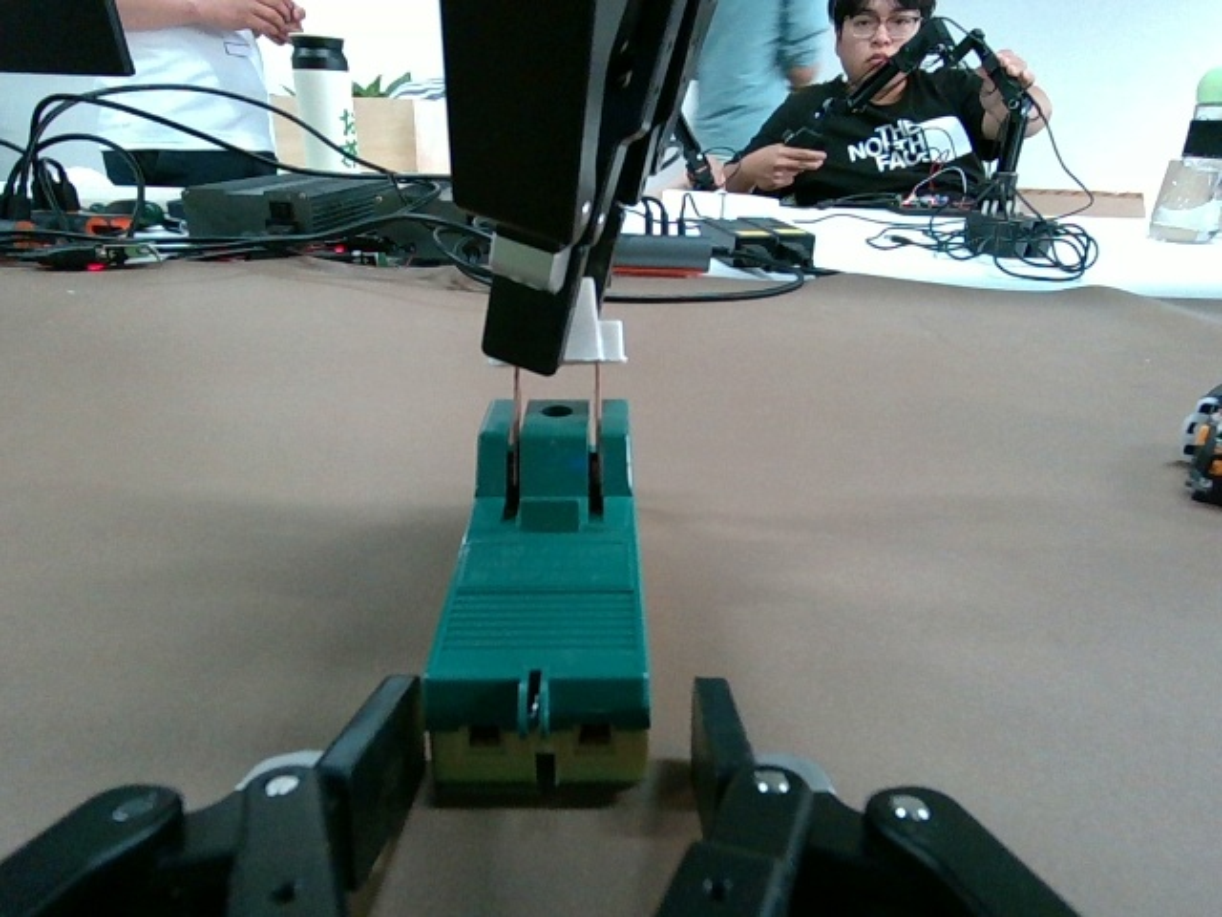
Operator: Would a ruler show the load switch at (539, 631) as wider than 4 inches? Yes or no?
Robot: No.
